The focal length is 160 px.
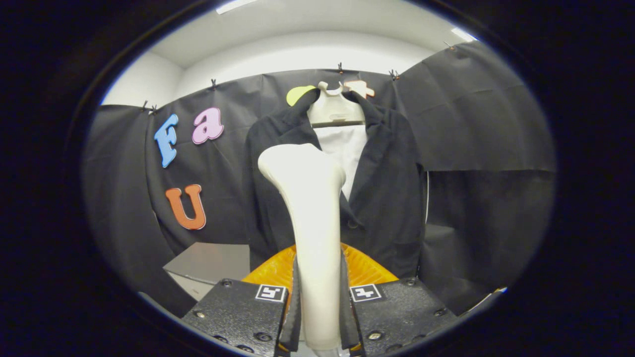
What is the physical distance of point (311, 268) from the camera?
0.317 feet

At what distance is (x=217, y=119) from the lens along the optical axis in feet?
2.04

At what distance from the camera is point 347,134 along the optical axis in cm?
32.0

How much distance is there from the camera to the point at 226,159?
66.1cm

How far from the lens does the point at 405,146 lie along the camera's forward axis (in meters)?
0.33

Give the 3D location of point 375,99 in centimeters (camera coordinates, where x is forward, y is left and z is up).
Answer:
(83.9, -33.4, 58.2)

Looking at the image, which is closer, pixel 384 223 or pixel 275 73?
pixel 384 223

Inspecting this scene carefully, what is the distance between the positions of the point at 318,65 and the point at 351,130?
79.5 centimetres

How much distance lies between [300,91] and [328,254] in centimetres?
84.5

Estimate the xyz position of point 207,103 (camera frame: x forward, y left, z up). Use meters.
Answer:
(0.591, 0.626, 0.481)

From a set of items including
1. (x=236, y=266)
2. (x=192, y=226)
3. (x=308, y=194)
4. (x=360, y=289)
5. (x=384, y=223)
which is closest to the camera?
(x=360, y=289)

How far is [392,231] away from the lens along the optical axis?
0.31m

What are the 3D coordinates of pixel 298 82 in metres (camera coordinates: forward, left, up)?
(0.700, 0.128, 0.615)

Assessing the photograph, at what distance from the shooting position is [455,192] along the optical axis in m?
0.64

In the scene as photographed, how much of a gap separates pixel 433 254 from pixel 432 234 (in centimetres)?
16.8

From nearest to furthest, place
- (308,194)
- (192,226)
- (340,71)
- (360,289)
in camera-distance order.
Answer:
(360,289) → (308,194) → (192,226) → (340,71)

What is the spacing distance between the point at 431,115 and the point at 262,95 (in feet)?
2.95

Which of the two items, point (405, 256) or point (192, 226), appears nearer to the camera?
point (405, 256)

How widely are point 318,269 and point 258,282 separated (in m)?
0.04

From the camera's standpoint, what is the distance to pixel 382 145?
1.004ft

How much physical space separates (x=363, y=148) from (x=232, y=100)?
2.469ft

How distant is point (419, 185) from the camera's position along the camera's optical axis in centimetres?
32.6

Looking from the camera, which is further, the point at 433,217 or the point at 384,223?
the point at 433,217
